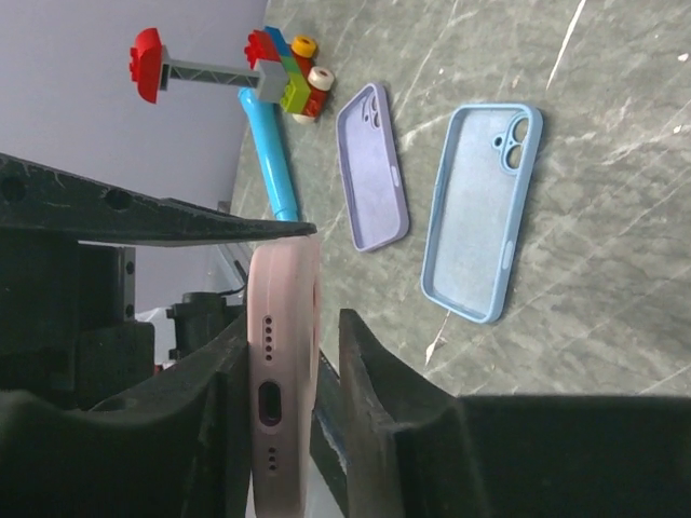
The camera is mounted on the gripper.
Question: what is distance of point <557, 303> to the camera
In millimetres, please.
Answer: 300 millimetres

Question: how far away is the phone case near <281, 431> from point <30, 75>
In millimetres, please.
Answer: 694 millimetres

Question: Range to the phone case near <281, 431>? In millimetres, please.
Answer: 107 millimetres

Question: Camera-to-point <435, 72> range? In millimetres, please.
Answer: 386 millimetres

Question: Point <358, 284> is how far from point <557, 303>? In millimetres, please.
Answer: 216 millimetres

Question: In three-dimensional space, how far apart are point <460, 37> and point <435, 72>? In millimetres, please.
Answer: 33 millimetres

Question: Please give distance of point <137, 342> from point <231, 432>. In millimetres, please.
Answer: 139 millimetres

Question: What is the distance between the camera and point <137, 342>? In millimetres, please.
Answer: 207 millimetres

